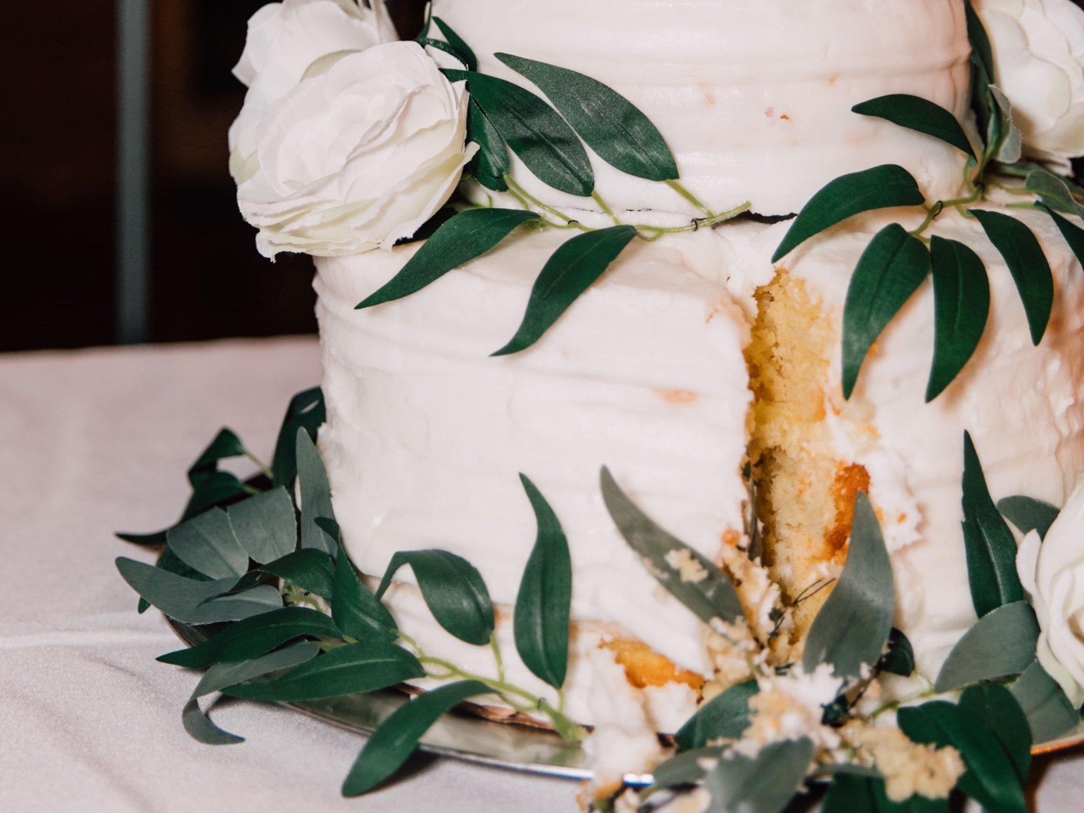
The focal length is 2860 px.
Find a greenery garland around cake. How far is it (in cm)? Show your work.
Position in the image: (722, 754)
Endpoints: (117, 568), (1028, 810)
Size in the image = √((1028 - 117)² + (810 - 568)²) = 943 px
Real size ≈ 25.5 cm
Depth = focal length · real size / size in the image = 2860 · 25.5 / 943 = 77.3 cm
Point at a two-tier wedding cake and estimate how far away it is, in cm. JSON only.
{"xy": [710, 324], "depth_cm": 78.2}
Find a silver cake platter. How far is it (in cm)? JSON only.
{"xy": [560, 757], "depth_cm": 76.7}
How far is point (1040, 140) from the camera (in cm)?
89.9
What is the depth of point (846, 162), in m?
0.832
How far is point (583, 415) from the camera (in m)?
0.792
